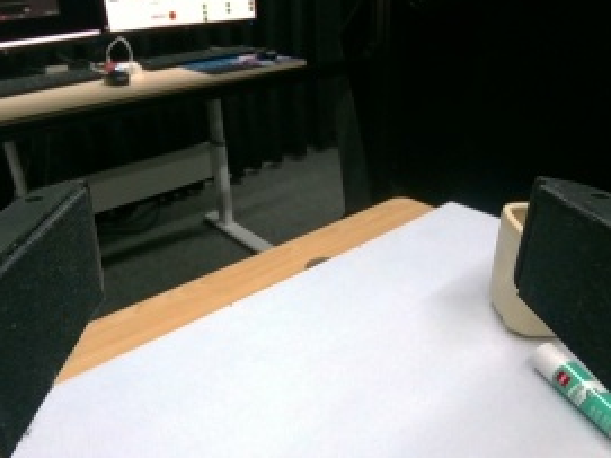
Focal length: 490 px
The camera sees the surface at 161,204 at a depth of 2.454 m.
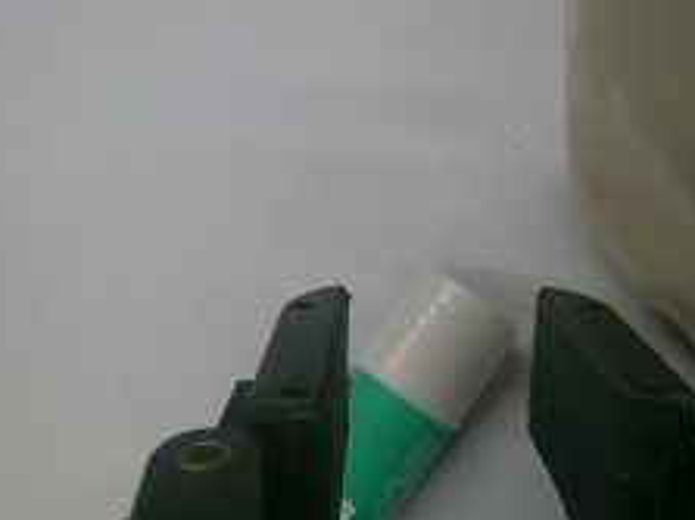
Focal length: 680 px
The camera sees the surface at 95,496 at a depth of 0.169 m.
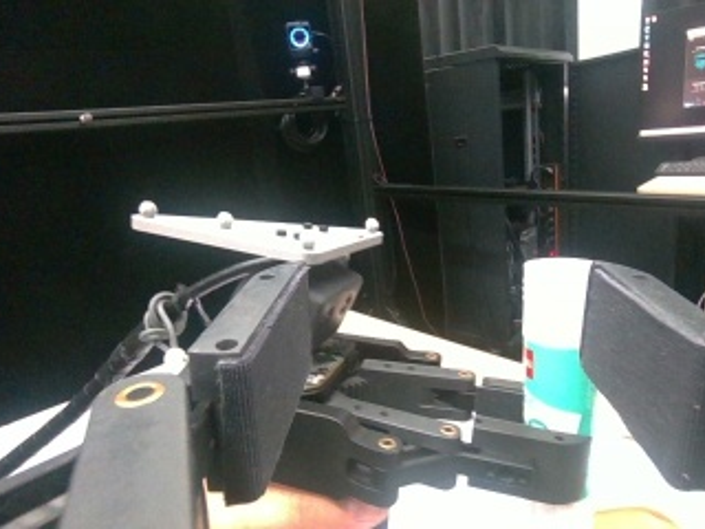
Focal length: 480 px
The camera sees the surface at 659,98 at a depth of 1.382 m.
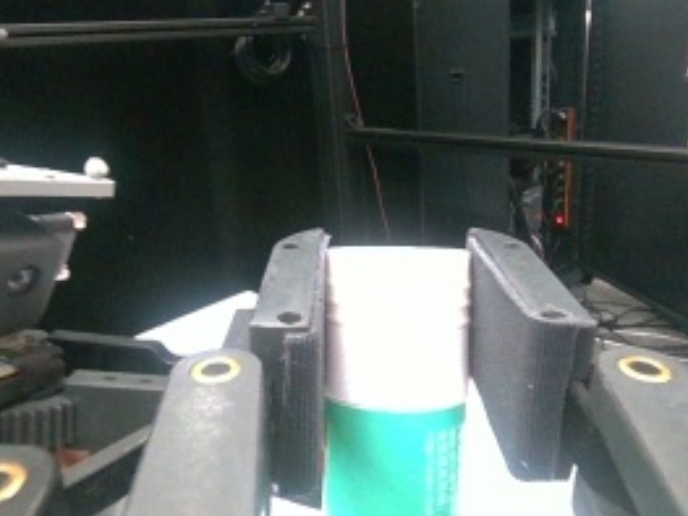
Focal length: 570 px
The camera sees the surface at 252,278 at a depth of 1.561 m.
